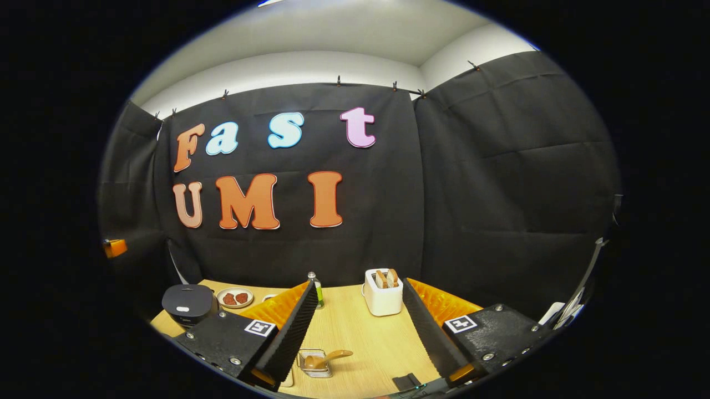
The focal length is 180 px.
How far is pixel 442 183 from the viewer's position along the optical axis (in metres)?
0.836

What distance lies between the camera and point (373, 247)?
0.927 meters

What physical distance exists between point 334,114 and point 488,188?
2.829ft

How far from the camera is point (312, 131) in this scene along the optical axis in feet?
2.718

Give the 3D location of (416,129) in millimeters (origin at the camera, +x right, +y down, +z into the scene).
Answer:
(362, -499, 935)

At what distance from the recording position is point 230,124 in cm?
72.9

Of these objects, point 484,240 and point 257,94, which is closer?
point 484,240

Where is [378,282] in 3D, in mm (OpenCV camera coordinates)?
(83, 326, 582)

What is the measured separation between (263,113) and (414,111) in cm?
93.2

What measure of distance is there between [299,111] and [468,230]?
1089 millimetres

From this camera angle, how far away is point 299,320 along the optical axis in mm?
93

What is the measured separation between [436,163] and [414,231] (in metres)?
0.451

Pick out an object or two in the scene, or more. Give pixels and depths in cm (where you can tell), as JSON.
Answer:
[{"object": "white toaster", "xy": [384, 291], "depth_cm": 53.1}, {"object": "black rice cooker", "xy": [188, 304]}, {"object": "green bottle", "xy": [319, 294]}, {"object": "wire chopstick holder", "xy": [315, 366]}]

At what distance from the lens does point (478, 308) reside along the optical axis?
73 mm

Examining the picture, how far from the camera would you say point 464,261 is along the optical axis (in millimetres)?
675

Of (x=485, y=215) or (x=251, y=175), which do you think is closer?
(x=485, y=215)

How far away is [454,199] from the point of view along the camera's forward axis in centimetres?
76.4
